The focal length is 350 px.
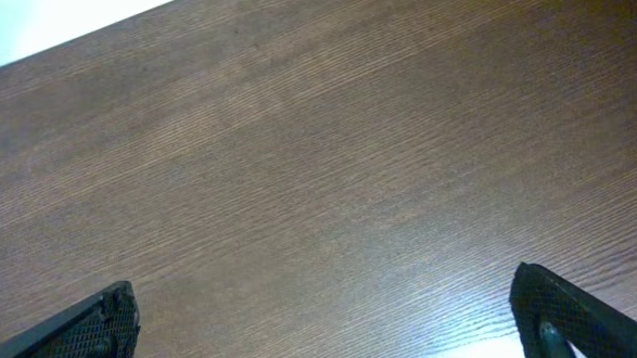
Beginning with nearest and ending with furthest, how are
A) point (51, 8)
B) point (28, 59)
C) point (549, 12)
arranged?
point (51, 8)
point (28, 59)
point (549, 12)

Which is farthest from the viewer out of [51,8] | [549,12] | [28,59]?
[549,12]

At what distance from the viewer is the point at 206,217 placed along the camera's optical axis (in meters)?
0.318

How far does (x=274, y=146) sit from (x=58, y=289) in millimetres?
229

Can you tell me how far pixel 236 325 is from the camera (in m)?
0.307

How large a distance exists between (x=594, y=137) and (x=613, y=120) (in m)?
0.027

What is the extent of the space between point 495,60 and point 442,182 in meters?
0.138

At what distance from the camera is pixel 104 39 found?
13.15 inches

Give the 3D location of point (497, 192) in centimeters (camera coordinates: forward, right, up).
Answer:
(33.5, 16.8, -1.3)

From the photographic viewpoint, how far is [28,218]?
1.012 ft

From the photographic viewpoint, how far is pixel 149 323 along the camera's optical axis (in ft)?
0.994

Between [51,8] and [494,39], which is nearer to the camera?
[51,8]

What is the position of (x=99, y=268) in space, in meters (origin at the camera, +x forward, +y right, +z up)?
(0.306, -0.196, -0.080)

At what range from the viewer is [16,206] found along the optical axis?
30.9cm

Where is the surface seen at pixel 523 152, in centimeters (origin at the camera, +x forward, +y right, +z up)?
(34.2, 19.6, 2.6)

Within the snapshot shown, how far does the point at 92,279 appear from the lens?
0.305 meters

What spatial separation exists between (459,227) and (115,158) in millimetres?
325

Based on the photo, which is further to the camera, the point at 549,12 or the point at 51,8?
the point at 549,12

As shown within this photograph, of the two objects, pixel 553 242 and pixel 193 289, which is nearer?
pixel 193 289

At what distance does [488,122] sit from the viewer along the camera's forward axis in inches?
13.54

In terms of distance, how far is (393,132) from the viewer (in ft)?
1.106

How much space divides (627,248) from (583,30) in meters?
0.218

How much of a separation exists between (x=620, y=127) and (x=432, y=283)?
0.794 ft
